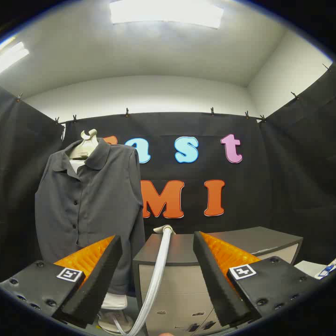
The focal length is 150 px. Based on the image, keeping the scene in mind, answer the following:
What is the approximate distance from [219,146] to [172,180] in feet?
1.760

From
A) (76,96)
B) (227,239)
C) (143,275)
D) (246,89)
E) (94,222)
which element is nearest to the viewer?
(143,275)

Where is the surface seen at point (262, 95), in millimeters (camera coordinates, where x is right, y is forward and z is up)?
(1536, 1838, 1346)

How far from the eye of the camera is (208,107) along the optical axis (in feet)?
6.534

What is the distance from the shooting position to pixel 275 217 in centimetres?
108.8

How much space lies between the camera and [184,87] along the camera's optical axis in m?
2.063

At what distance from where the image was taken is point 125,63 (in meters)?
1.759

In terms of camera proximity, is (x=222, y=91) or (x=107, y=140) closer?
(x=107, y=140)

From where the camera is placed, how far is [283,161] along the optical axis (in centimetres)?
110.7

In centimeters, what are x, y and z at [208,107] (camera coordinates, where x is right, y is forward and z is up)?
(58.0, 198.9, 98.5)

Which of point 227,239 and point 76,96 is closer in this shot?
point 227,239

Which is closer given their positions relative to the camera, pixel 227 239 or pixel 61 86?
pixel 227 239

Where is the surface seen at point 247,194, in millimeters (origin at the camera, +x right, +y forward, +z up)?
(688, 1175, -251)

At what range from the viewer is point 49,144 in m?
1.099

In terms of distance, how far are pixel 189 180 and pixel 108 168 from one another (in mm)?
770

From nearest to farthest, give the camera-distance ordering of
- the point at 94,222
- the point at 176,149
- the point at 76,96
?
the point at 94,222
the point at 176,149
the point at 76,96

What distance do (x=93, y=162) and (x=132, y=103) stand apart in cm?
174.8

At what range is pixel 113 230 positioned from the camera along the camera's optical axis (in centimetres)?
43.8

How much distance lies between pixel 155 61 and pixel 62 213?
2.477 m

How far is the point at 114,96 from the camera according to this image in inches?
76.18

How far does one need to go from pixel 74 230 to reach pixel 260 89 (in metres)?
2.925

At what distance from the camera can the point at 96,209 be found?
1.531ft

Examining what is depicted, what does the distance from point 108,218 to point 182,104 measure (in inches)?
78.11
